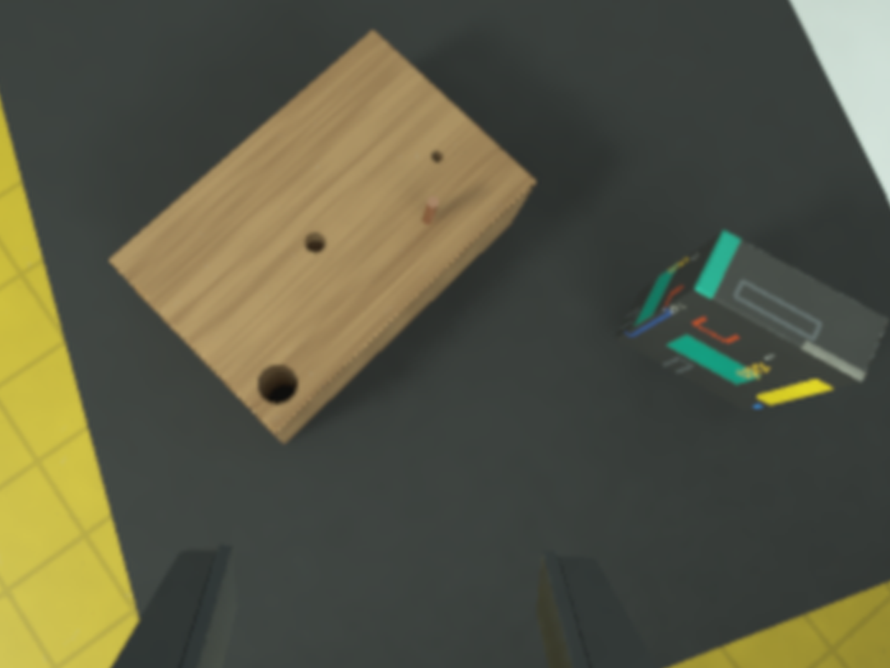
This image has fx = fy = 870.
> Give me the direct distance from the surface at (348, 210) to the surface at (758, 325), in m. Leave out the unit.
0.179
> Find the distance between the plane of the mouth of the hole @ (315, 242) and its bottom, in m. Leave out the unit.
0.012
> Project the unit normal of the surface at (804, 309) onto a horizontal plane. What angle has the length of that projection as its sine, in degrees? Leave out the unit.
0
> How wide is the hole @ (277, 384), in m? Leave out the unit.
0.018
